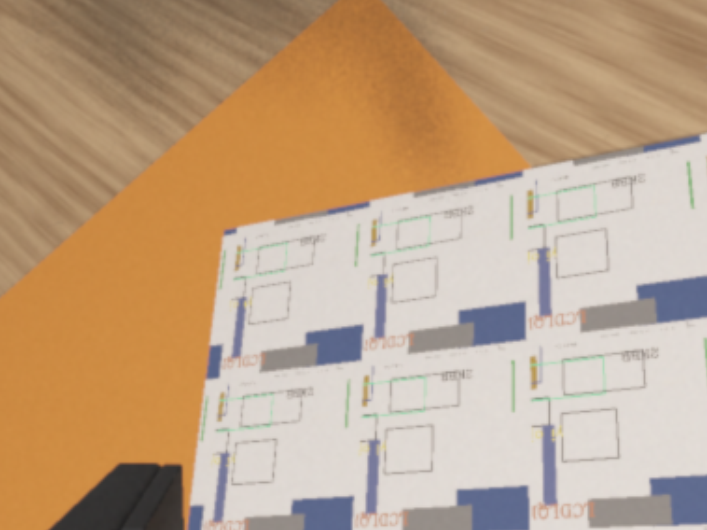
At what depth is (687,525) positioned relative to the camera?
22.6cm

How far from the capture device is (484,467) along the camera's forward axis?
0.840ft

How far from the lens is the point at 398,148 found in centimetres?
31.2

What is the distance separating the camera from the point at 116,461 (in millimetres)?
318

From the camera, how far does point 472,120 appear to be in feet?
0.992

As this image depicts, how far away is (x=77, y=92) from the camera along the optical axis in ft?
1.331

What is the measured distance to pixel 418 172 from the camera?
304 mm

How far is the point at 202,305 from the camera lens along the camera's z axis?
0.326 metres
